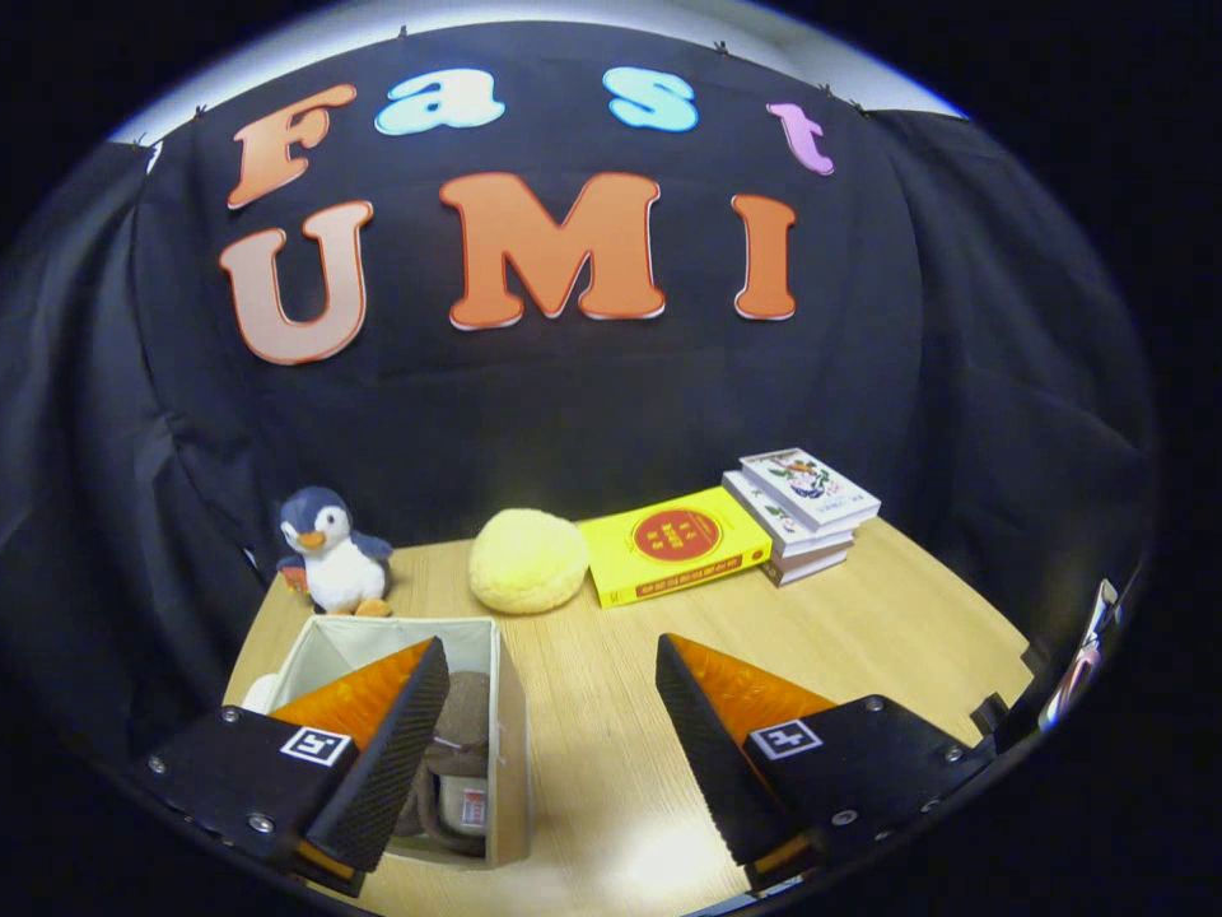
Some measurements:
If this photo were flipped horizontally, which side would the storage box at 340,645 be on, left or right? -> right
For a vector drawn from the toy penguin at 340,558 to the yellow plush ball at 526,562 in image coordinates, does its horizontal component point left or right? -> right
